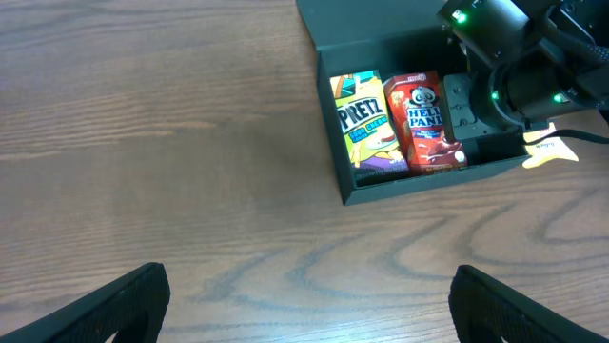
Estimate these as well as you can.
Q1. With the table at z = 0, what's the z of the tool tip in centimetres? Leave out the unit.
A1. 29.0

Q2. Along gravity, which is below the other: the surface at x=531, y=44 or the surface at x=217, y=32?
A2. surface at x=217, y=32

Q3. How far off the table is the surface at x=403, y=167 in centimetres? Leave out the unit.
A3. 3.3

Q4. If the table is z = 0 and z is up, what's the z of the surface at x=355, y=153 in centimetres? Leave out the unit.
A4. 3.3

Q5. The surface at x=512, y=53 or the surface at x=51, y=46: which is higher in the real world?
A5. surface at x=512, y=53

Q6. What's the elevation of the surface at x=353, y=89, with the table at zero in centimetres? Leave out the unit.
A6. 3.2

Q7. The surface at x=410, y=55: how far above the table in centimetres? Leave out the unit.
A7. 4.1

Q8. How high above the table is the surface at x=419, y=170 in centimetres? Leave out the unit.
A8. 4.4

